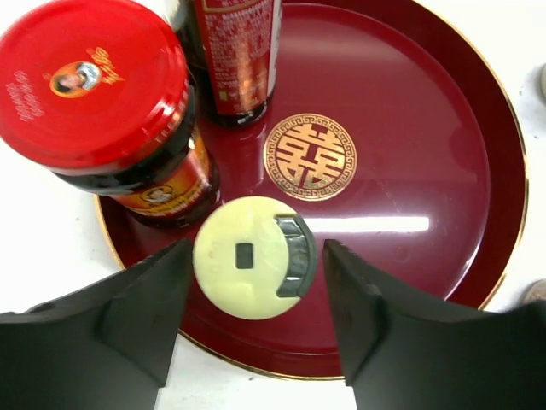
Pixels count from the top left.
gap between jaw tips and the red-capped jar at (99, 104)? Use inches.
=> 3.3 inches, roughly.
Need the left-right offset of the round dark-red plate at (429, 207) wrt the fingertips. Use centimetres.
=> Should be 12.6 centimetres right.
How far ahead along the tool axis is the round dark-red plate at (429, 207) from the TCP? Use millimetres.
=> 75 millimetres or so.
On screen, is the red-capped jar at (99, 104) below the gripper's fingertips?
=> No.
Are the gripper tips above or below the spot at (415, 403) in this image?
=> In the image, the gripper tips are above the spot at (415, 403).
